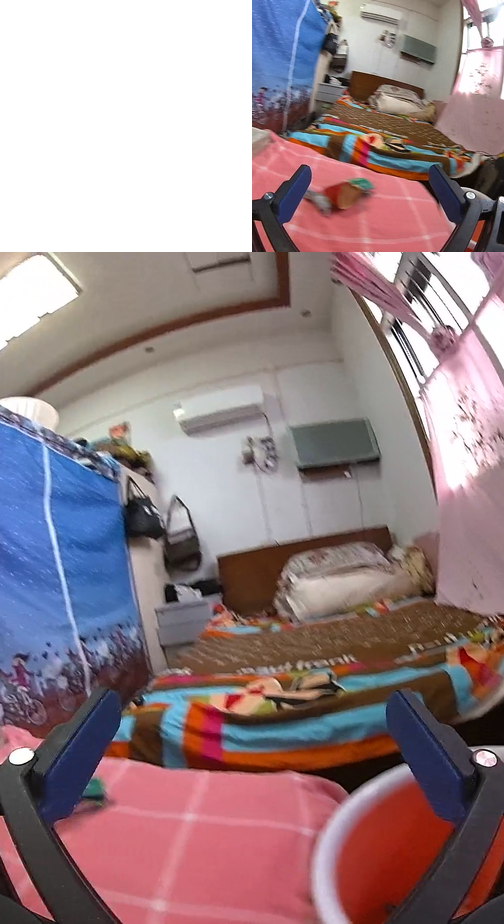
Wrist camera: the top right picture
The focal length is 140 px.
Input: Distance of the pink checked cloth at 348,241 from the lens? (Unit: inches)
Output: Its depth is about 5.1 inches.
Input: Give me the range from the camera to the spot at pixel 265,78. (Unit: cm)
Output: Somewhere near 63.0 centimetres.
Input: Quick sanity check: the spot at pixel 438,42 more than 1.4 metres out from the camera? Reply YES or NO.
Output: YES.
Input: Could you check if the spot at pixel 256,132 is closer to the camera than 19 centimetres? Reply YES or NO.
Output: NO.
